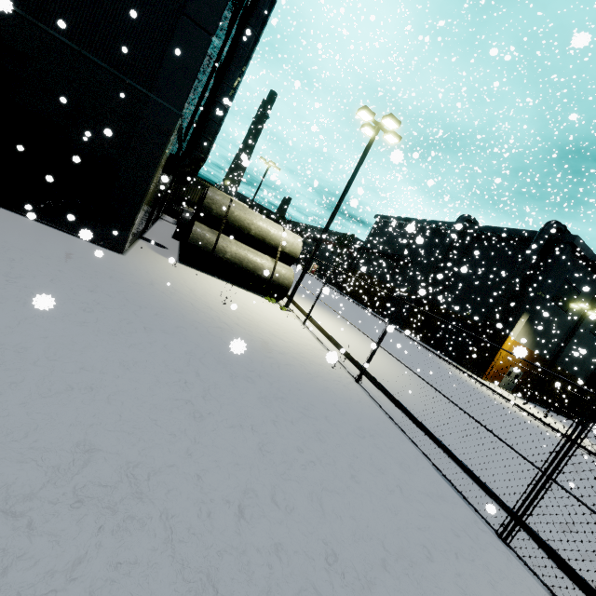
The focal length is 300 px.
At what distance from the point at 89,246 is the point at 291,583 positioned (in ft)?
33.8

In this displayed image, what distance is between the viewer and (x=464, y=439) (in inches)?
359

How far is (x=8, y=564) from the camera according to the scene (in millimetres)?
2055

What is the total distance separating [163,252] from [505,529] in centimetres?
1449

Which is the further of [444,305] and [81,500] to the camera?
[444,305]

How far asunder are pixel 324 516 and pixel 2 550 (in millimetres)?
3125

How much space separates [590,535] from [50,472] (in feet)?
35.5

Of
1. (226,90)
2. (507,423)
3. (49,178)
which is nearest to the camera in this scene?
(49,178)

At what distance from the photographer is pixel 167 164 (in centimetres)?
1369

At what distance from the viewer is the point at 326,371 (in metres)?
9.27

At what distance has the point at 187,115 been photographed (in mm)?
14312

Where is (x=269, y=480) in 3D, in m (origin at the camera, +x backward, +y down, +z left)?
(-3.93, 2.40, 0.37)

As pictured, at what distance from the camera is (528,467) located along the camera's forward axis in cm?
963

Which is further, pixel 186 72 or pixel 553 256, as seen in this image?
pixel 553 256

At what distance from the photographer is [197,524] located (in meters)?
2.93

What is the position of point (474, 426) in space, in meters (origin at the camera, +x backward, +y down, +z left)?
(-11.17, 4.80, -6.62)

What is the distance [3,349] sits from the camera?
380cm

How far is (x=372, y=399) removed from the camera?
29.1 ft

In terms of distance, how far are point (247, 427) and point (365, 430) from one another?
3.18 m

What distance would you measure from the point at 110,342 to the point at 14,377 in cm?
162

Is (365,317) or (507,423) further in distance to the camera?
(365,317)

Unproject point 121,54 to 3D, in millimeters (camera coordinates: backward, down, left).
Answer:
(-8883, -7259, 5260)

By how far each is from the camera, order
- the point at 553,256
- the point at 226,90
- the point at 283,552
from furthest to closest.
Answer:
the point at 553,256 > the point at 226,90 > the point at 283,552
